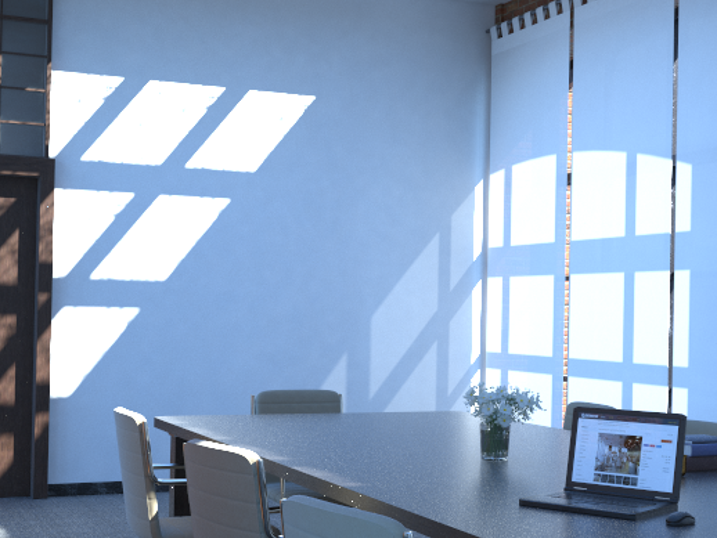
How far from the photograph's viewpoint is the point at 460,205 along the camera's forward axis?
10.2 metres

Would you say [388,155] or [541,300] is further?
[388,155]

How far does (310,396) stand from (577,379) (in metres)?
2.60

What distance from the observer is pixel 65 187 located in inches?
355

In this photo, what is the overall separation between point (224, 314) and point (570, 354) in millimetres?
2648

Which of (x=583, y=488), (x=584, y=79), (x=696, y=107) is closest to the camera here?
(x=583, y=488)

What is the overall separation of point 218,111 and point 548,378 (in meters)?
3.25

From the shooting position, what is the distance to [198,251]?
9391 millimetres

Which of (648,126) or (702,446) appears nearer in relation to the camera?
(702,446)

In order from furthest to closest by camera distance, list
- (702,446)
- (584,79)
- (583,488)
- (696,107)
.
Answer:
1. (584,79)
2. (696,107)
3. (702,446)
4. (583,488)

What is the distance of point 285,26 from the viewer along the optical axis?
31.8 feet

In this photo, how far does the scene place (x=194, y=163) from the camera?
939cm

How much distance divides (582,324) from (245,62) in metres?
3.27

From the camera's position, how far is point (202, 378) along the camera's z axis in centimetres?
937

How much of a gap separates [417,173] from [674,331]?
9.82 feet

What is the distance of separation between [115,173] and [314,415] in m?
3.30

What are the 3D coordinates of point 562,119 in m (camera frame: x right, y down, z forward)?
(1.54, -1.13, 9.21)

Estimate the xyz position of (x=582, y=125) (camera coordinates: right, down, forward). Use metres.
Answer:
(1.64, -1.06, 8.95)

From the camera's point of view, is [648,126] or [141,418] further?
[648,126]

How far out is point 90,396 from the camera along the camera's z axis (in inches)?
357

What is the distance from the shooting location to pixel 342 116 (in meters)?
9.87

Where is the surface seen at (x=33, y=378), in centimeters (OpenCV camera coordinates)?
(-232, 79, 891)

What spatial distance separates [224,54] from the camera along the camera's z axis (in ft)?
31.2
